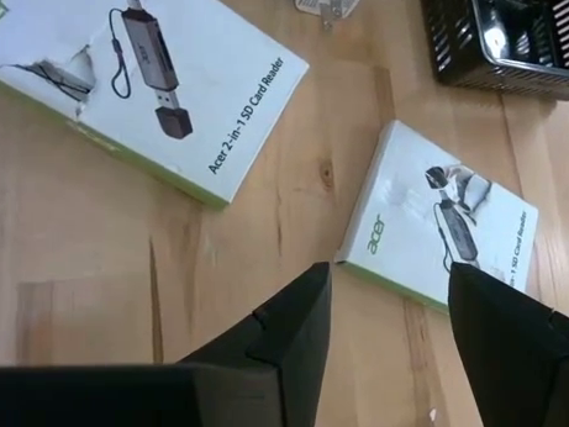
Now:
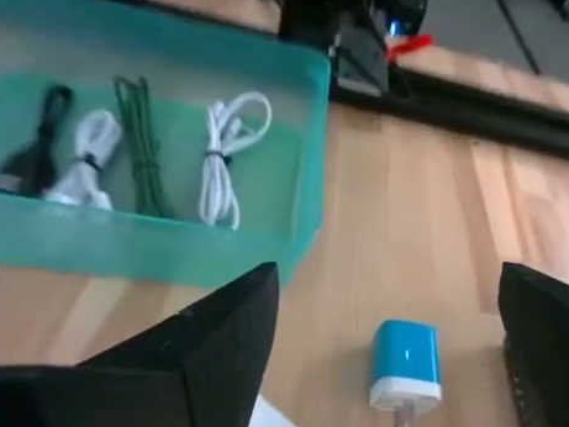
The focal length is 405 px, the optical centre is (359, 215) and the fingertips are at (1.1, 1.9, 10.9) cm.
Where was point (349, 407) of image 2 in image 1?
[276, 8]
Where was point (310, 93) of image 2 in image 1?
out of view
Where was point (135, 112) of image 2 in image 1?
out of view
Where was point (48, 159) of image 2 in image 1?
out of view
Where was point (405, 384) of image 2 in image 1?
out of view
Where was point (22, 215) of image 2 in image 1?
out of view
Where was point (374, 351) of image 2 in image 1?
out of view
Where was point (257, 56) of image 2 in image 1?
out of view
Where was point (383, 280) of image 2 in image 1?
out of view
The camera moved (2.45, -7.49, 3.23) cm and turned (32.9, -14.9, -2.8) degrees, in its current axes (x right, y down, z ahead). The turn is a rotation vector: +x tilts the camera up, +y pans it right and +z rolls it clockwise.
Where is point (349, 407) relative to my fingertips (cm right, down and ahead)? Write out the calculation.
Match in image 1: (276, 8)
Lens distortion: small
With the camera's turn undone = (276, 8) rotated by (-32.9, 14.9, 2.8) degrees = (392, 258)
Shift in y = 258 - 407 = -149 px
Pixels from centre = 258 - 215 = 43 px
Depth = (focal length * move down - pixels from centre * move ahead) / shift = (405 * (-7.49) - 43 * 3.23) / (-149) = (-3033.45 - 138.89) / (-149) = -3172.34 / (-149) = 21.3 cm
Right of the camera = (x - centre x) * depth / focal length = (349 - 359) * 21.3 / 405 = -0.5 cm
Down from the camera = (y - centre y) * depth / focal length = (407 - 215) * 21.3 / 405 = 10.1 cm
From the fingertips = (right, down, depth) - fingertips = (-0.5, 10.1, 21.3) - (1.1, 1.9, 10.9) = (-1.6, 8.2, 10.4) cm
Between the fingers? no
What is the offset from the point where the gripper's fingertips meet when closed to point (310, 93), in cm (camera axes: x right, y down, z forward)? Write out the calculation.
Match in image 1: out of view, so can't triangulate
Estimated depth: about 32.5 cm
Right of the camera = (x - centre x) * depth / focal length = (310 - 359) * 32.5 / 405 = -3.9 cm
Down from the camera = (y - centre y) * depth / focal length = (93 - 215) * 32.5 / 405 = -9.8 cm
From the fingertips = (right, down, depth) - fingertips = (-3.9, -9.8, 32.5) - (1.1, 1.9, 10.9) = (-5.0, -11.7, 21.6) cm
Between the fingers? no
